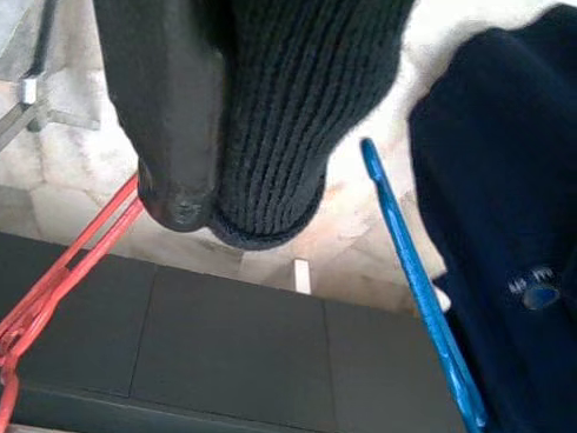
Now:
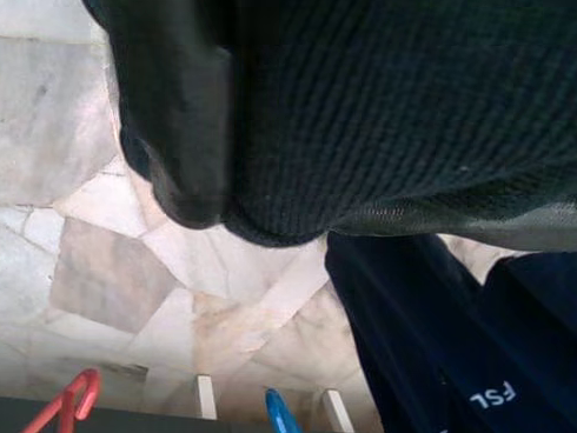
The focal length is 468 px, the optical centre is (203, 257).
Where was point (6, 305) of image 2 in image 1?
[111, 175]
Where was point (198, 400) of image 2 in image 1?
[293, 281]
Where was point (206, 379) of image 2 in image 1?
[303, 263]
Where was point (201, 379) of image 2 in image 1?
[298, 263]
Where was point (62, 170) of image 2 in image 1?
hidden
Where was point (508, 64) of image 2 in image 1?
on the gripper
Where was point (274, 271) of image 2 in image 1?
[384, 145]
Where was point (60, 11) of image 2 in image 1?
out of view
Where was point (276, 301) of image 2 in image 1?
hidden
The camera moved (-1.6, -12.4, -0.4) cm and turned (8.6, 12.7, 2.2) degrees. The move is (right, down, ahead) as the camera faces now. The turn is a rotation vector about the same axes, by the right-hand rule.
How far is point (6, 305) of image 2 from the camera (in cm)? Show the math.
In image 1: (111, 175)
Lens distortion: small
Corrected for the turn = (111, 175) rotated by (-8.6, -12.7, -2.2) degrees = (-3, 249)
Parallax in y = 249 - 305 = -56 px
Pixels from centre = 249 - 257 = -8 px
Depth = (focal length * move down - pixels from centre * move ahead) / parallax = (468 * (-12.4) - (-8) * (-0.4)) / (-56) = (-5803.2 - 3.2) / (-56) = -5806.4 / (-56) = 103.7 cm
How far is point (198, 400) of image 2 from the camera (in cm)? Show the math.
In image 1: (293, 281)
Lens distortion: small
Corrected for the turn = (293, 281) rotated by (-8.6, -12.7, -2.2) degrees = (191, 350)
Parallax in y = 350 - 400 = -50 px
Pixels from centre = 350 - 257 = 93 px
Depth = (focal length * move down - pixels from centre * move ahead) / parallax = (468 * (-12.4) - 93 * (-0.4)) / (-50) = (-5803.2 - (-37.2)) / (-50) = -5766 / (-50) = 115.3 cm
